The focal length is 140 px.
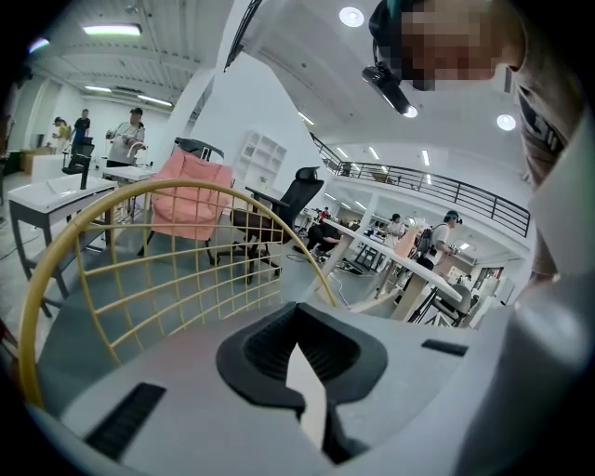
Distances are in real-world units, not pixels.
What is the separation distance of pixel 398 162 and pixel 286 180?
6.658 meters

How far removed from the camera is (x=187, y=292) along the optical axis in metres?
0.754

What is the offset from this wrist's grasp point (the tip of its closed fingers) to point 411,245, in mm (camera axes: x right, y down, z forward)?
(461, -12, 364)

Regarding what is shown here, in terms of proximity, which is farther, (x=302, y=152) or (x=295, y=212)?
(x=302, y=152)

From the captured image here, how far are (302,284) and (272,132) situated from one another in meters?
3.286

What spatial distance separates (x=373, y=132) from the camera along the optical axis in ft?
16.686

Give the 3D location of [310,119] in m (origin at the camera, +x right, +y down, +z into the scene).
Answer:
(0.759, -6.299, 6.276)

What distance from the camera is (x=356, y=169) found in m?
6.097

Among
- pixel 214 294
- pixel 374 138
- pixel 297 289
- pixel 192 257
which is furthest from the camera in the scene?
pixel 374 138

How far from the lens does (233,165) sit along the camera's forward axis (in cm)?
267.8

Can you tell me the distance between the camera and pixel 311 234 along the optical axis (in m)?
2.821

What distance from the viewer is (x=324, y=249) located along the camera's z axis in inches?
116.31

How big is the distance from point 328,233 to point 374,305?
6.741ft

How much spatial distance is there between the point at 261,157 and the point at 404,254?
3277 millimetres

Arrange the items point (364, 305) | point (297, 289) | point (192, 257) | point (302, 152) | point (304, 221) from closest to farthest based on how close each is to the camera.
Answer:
point (364, 305), point (192, 257), point (297, 289), point (302, 152), point (304, 221)

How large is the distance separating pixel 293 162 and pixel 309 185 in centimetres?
262.0

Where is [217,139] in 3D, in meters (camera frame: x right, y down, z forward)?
(-1.586, -1.930, 2.272)

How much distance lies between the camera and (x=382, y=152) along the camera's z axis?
6115 millimetres

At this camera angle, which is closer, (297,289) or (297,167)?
(297,289)

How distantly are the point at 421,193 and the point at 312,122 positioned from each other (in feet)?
21.119

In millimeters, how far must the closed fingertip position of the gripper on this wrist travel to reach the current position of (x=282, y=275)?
1426

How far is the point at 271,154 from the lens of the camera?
9.716 feet

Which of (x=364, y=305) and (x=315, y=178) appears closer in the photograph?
(x=364, y=305)

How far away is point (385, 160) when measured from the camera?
6.466m

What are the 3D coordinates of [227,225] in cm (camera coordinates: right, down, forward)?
(-111.8, -16.6, 214.3)

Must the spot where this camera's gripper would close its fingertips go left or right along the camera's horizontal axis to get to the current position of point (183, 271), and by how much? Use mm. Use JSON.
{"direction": "left", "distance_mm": 862}

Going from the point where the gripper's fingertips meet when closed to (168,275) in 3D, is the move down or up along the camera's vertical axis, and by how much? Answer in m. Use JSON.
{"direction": "down", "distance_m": 0.233}
